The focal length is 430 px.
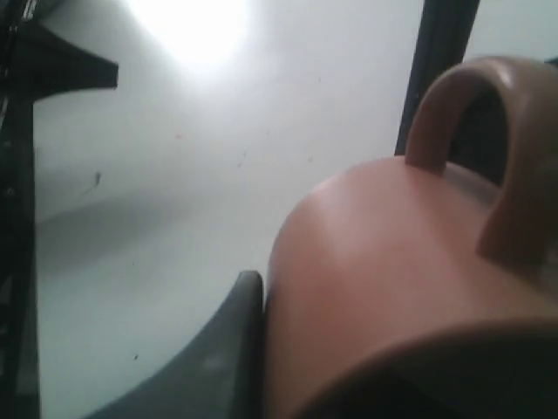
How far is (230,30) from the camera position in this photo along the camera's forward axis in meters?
0.62

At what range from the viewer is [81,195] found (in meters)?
0.46

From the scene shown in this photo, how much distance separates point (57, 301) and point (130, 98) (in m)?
0.28

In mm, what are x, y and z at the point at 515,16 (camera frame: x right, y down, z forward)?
(308, -227, 562)

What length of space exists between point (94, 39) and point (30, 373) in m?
0.49

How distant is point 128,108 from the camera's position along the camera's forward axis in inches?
21.31

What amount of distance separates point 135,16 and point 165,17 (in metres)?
0.05

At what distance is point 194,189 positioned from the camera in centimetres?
44.7

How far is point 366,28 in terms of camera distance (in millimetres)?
587

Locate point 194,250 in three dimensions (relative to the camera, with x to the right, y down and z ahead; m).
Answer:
(-0.078, 0.054, 0.402)

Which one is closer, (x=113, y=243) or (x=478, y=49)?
(x=113, y=243)

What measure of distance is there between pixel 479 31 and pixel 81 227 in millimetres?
526

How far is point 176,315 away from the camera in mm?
364

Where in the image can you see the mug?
(391, 262)

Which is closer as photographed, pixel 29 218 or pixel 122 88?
pixel 29 218

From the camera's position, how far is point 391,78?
517 millimetres

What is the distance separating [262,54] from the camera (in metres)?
0.58
